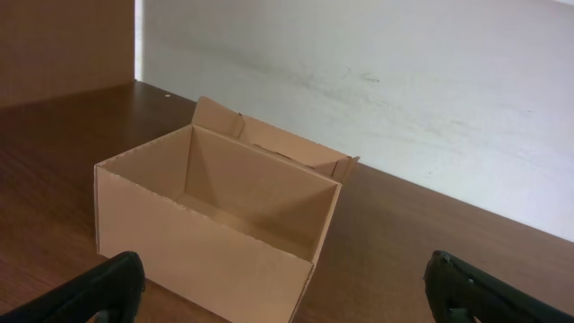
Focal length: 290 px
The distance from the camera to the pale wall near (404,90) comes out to 54.8cm.
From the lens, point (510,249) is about 46.8cm away.
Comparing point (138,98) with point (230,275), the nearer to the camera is point (230,275).
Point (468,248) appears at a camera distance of 44.1cm.
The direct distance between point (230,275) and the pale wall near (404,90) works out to 47.2cm.
